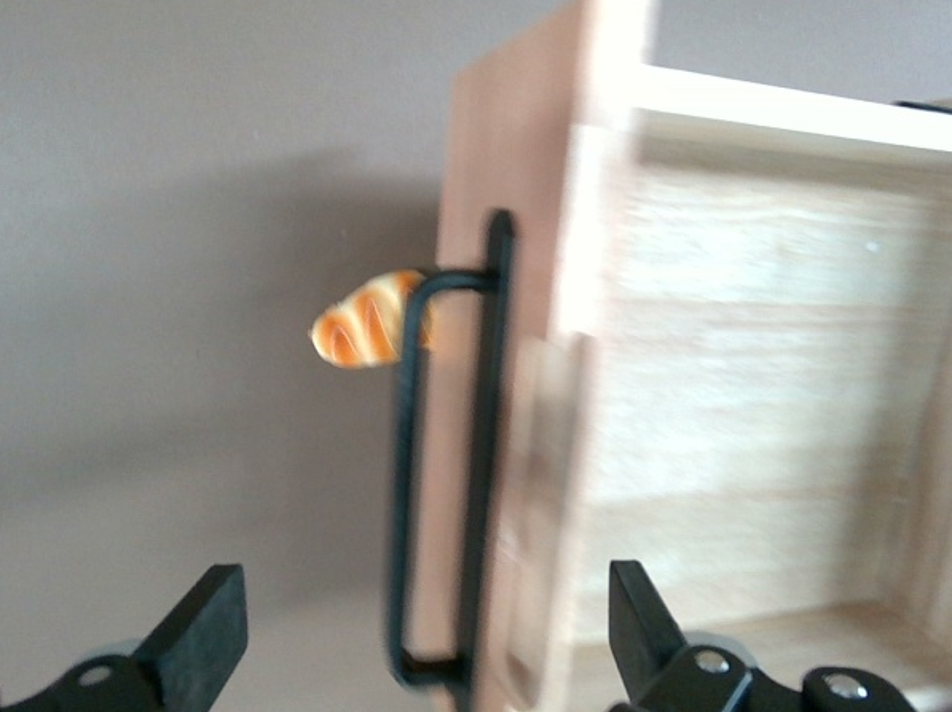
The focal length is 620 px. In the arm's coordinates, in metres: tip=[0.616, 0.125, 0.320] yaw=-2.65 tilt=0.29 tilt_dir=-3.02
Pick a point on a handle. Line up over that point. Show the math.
Handle: at (405, 464)
Where the gripper would land: (335, 313)
Error right in the image ≈ 0.007 m
Error up in the image ≈ -0.008 m
Image right, in the arm's axes = (cos(yaw), sin(yaw)) = (cos(-2.65), sin(-2.65)) = (-0.882, -0.472)
Image up, in the arm's axes = (-sin(yaw), cos(yaw)) = (0.472, -0.882)
Move = error right × image right + error up × image up = 0.007 × (-0.882, -0.472) + (-0.008) × (0.472, -0.882) = (-0.010, 0.004) m
Goal = tip + move = (0.616, 0.125) + (-0.010, 0.004) = (0.606, 0.129) m
Distance to move = √((-0.010)² + 0.004²) = 0.011 m
Lined up before the move (within 0.02 m)? 0.011 < 0.02, so yes
